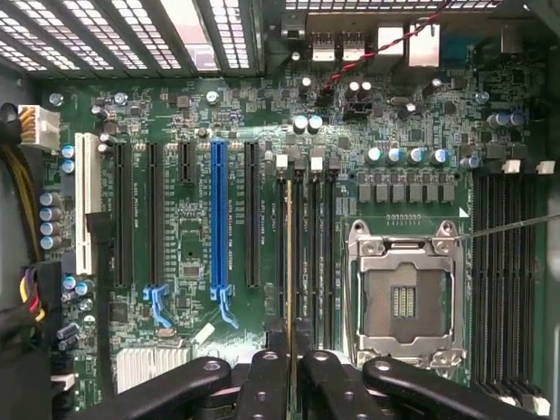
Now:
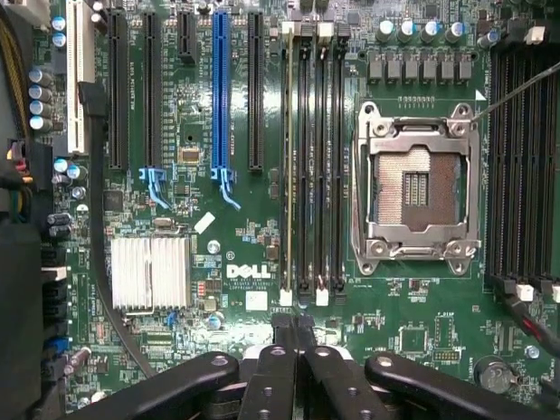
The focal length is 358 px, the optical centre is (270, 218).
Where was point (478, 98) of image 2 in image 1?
[461, 215]
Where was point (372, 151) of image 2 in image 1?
[362, 269]
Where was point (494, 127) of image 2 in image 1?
[477, 243]
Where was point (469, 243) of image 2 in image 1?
[455, 351]
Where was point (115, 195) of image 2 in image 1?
[120, 308]
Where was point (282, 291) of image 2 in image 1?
hidden
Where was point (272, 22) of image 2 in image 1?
[267, 145]
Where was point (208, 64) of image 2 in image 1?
[207, 185]
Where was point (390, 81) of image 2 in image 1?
[378, 201]
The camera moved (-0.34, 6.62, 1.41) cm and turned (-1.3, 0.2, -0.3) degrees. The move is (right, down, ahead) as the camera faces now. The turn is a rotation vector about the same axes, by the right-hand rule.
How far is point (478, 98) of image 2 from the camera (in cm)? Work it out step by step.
In image 1: (461, 215)
Lens distortion: small
Corrected for the turn = (461, 215) rotated by (1.3, -0.2, 0.3) degrees = (460, 208)
Disparity in y = 208 - 98 = 110 px
Pixels from centre = 208 - 218 = -10 px
Depth = (focal length * move down - pixels from centre * move ahead) / disparity = (358 * 6.62 - (-10) * 1.41) / 110 = (2369.96 - (-14.1)) / 110 = 2384.06 / 110 = 21.7 cm
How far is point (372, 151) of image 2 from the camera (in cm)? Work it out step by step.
In image 1: (362, 269)
Lens distortion: small
Corrected for the turn = (362, 269) rotated by (1.3, -0.2, 0.3) degrees = (360, 261)
Disparity in y = 261 - 151 = 110 px
Pixels from centre = 261 - 218 = 43 px
Depth = (focal length * move down - pixels from centre * move ahead) / disparity = (358 * 6.62 - 43 * 1.41) / 110 = (2369.96 - 60.63) / 110 = 2309.33 / 110 = 21.0 cm
